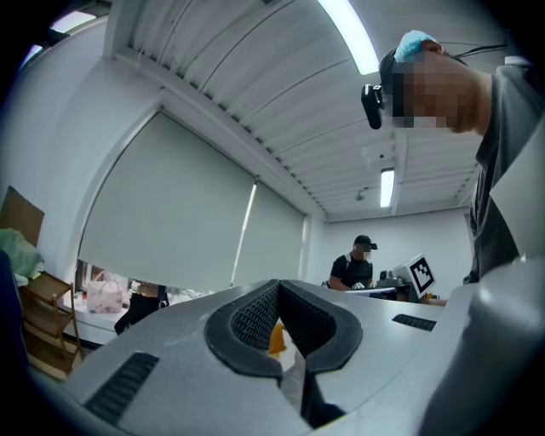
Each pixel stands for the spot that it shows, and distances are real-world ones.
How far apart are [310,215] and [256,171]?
177.3 cm

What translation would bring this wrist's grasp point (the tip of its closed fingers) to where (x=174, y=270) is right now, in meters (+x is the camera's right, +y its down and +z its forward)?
(-1.012, 0.493, 0.958)

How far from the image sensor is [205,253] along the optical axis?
4.425 ft

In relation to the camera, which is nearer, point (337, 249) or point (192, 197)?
point (192, 197)

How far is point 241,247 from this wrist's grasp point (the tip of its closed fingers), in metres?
1.72

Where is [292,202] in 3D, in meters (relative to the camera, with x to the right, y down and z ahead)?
(0.402, -0.314, 2.745)

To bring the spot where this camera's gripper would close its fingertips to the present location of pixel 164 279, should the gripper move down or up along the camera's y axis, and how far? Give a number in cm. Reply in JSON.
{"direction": "down", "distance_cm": 56.9}

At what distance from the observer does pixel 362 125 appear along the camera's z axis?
119.5cm

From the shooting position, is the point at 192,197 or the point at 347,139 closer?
the point at 192,197

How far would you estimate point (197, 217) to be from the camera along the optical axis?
4.327ft

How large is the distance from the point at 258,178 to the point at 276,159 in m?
0.44

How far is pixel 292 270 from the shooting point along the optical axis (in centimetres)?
255.8

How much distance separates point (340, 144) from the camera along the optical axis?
154.8 cm

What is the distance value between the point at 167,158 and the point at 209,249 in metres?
1.13

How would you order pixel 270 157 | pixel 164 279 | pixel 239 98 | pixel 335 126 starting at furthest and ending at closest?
pixel 270 157, pixel 335 126, pixel 239 98, pixel 164 279

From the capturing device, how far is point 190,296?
1334 millimetres

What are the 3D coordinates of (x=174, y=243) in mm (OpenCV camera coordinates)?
(-1002, 268, 1109)

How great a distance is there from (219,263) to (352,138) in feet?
7.72

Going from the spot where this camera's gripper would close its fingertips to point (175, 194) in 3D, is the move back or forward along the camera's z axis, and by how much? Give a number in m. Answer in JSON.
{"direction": "forward", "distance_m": 1.042}

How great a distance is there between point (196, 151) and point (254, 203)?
1084 mm

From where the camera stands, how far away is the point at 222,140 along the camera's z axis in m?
1.49

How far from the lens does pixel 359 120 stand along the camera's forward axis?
1154 mm

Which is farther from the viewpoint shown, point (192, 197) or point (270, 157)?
point (270, 157)

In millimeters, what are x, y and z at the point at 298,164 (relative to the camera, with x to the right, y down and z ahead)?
(421, -891, 2096)

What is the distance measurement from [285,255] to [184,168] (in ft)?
7.09

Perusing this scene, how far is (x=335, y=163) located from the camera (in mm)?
1882

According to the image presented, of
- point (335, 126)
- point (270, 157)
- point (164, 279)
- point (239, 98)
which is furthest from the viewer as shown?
point (270, 157)
